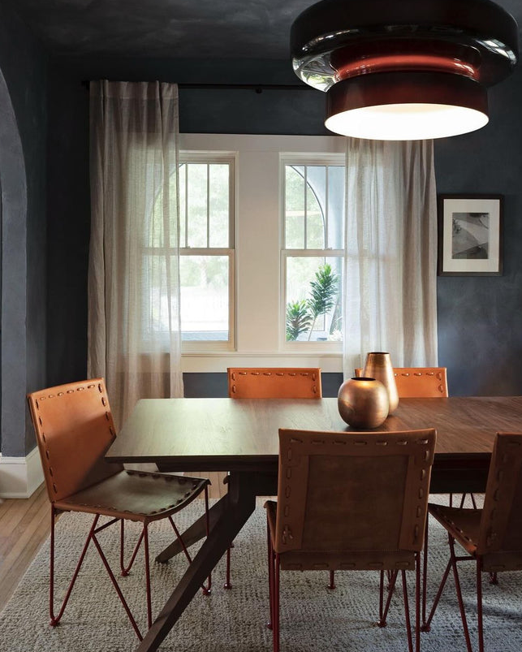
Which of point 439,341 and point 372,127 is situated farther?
point 439,341

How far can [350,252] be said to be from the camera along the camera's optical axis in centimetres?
483

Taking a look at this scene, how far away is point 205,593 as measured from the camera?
2721mm

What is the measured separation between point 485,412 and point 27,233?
113 inches

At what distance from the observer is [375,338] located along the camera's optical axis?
4836 millimetres

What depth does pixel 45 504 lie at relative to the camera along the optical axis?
397 cm

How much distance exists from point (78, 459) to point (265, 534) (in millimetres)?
1217

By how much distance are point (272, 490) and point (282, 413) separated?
0.48m

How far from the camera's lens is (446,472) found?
2.29 metres

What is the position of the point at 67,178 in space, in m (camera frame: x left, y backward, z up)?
(1.36, -4.76, 1.04)

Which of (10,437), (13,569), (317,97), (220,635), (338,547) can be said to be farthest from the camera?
(317,97)

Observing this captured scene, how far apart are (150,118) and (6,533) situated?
2.85 metres

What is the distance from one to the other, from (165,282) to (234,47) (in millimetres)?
1653

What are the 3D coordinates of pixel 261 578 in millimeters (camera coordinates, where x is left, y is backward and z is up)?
(0, -2883, -1093)

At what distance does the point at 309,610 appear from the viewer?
259cm

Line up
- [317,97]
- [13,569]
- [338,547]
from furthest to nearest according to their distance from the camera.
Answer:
[317,97]
[13,569]
[338,547]

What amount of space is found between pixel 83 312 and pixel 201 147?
4.74 feet

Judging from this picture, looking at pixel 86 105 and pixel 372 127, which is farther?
pixel 86 105

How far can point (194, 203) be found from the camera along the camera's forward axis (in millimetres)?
4975

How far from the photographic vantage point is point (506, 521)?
6.51 feet

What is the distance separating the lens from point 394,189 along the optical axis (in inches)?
190

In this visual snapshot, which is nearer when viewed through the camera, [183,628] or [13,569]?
[183,628]

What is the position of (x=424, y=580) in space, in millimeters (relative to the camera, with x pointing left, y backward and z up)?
(-552, -2255, -856)
